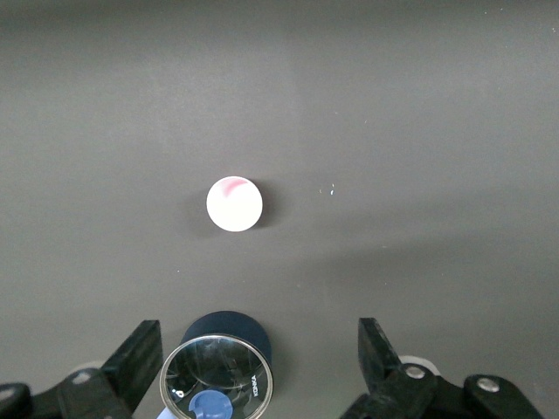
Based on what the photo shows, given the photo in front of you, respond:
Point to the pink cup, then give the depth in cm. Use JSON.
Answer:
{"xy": [233, 204], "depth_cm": 46.7}

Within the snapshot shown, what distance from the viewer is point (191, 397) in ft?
1.679

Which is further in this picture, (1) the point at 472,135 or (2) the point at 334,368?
(2) the point at 334,368

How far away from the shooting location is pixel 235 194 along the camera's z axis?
46.6 centimetres

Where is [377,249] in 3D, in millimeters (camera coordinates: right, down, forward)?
(159, 60, 563)

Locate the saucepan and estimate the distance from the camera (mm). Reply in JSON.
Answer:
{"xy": [226, 375], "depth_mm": 525}

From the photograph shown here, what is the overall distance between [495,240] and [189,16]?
59.8 centimetres

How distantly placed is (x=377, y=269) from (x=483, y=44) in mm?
379

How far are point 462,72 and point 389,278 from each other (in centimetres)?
34.4

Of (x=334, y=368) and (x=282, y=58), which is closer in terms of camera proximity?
(x=282, y=58)

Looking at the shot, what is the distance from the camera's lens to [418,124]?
523mm

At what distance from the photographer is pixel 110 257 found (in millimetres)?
561

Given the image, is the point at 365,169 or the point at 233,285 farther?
the point at 233,285

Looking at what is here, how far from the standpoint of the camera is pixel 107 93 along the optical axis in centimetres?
50.9

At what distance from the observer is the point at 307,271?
22.42 inches

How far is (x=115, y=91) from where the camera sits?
1.669 feet

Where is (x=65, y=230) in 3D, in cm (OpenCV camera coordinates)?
(-35.5, 2.9, 55.1)

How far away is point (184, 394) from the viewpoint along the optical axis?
1.707ft

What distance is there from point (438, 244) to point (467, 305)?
128mm
